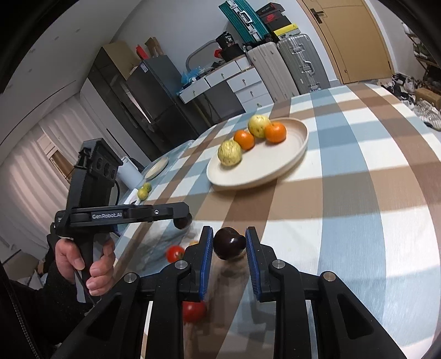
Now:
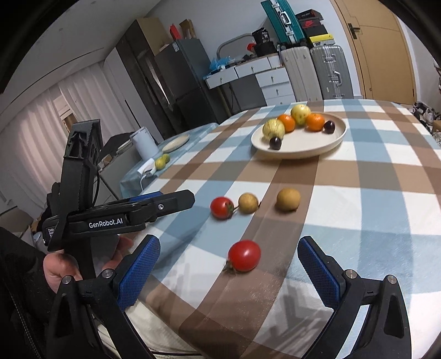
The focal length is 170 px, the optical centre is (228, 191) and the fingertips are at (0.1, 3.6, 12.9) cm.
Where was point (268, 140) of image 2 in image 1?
[226, 165]
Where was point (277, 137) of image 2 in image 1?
[232, 161]
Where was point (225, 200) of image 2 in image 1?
[178, 249]
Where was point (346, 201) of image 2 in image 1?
[302, 240]
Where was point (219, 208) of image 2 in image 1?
[172, 258]
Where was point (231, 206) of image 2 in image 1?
[182, 255]
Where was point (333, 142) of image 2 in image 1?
[292, 158]
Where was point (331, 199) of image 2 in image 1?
[284, 239]
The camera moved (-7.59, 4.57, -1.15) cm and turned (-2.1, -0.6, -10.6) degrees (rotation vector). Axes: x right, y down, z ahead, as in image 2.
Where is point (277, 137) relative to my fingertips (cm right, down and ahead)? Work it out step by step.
Same point in image 1: (232, 161)
Lens distortion: too large to triangulate
Depth by eye ≈ 31.0 cm
Right of the camera ≈ 9.6 cm
Down from the camera ≈ -10.5 cm
From the fingertips = (right, down, depth) − fingertips = (9.6, -10.5, 31.0) − (0.1, 3.6, 12.9) = (9.5, -14.1, 18.1) cm
Would closing now pinch that exact spot? no
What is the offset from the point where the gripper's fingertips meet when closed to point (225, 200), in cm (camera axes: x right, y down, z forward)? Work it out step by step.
Same point in image 1: (178, 249)
Lens distortion: too large to triangulate
Depth by eye ≈ 22.8 cm
Right of the camera = (x − centre x) × depth / focal length = (225 − 228) × 22.8 / 170 = -0.4 cm
Down from the camera = (y − centre y) × depth / focal length = (200 − 191) × 22.8 / 170 = 1.2 cm
From the fingertips = (right, down, depth) − fingertips = (-0.4, 1.2, 22.8) − (0.1, 3.6, 12.9) = (-0.5, -2.4, 9.9) cm
Would closing now pinch that exact spot? no
